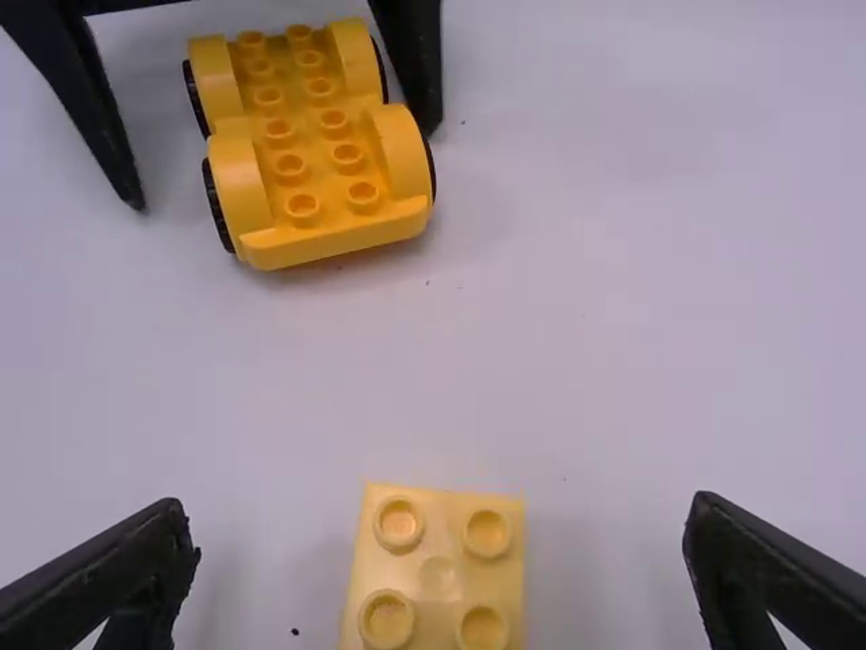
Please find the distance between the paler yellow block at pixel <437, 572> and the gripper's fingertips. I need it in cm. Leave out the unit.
0.9
